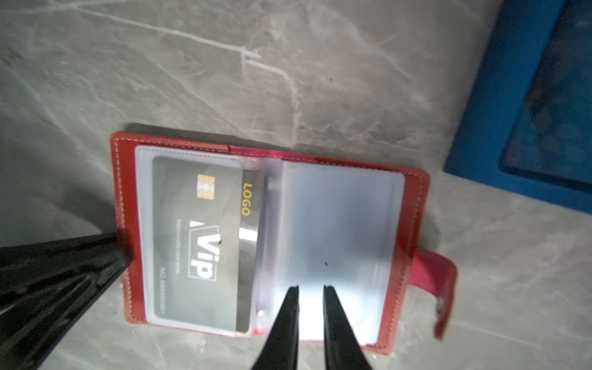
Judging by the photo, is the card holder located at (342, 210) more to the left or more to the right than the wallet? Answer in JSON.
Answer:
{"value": "right"}
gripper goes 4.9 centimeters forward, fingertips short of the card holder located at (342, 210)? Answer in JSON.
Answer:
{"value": false}
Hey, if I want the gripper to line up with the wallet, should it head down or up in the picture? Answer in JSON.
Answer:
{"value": "up"}
